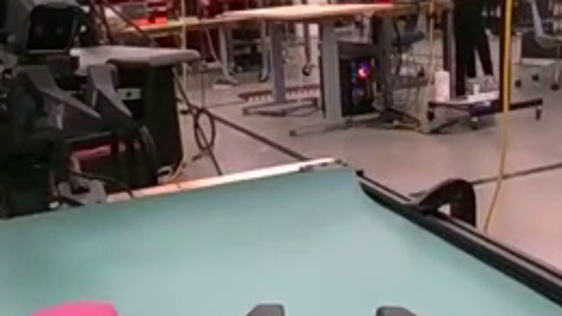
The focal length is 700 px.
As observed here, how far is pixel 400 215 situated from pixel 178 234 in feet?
0.688

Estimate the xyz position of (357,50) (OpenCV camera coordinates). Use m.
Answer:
(0.409, -0.569, 3.860)

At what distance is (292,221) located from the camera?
2.188 feet

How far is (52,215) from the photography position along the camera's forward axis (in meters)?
0.731

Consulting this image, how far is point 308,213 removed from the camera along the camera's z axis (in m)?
0.682

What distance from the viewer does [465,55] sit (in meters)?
3.878

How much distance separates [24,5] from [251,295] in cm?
29.7

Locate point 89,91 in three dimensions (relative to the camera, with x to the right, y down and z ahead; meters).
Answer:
(-0.172, -0.058, 0.628)

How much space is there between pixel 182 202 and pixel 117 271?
15.8cm

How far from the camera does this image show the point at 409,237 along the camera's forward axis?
1.994ft

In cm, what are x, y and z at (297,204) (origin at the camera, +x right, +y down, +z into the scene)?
(1.6, 4.8, 71.1)

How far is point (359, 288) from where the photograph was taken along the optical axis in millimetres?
518

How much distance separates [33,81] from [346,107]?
343.2 centimetres

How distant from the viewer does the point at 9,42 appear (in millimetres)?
583

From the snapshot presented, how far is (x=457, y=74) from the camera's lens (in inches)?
152.79

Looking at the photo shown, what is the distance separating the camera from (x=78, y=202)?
2.580 ft
